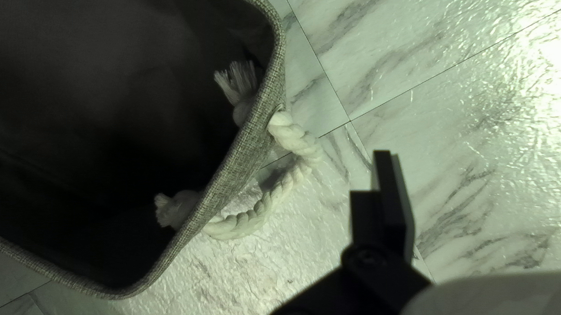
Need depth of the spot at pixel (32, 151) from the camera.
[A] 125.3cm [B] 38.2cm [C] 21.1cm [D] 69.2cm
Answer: [B] 38.2cm
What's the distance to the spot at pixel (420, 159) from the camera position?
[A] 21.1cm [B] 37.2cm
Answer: [B] 37.2cm
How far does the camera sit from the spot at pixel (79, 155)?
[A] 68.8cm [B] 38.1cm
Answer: [B] 38.1cm
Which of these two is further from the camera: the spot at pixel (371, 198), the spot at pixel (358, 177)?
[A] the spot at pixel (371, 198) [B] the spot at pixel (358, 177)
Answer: [B] the spot at pixel (358, 177)
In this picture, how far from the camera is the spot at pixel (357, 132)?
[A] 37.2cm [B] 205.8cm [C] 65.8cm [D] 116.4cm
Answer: [A] 37.2cm
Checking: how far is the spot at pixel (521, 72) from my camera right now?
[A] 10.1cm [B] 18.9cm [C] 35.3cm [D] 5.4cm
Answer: [C] 35.3cm
